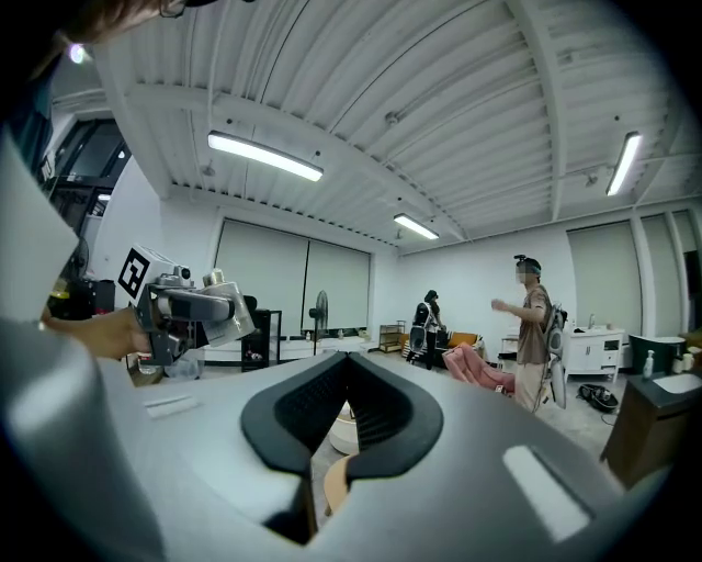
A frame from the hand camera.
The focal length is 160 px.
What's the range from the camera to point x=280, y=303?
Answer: 3.22 m
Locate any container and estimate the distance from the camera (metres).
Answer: x=234, y=313, 0.19 m
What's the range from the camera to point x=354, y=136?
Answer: 1.42 m
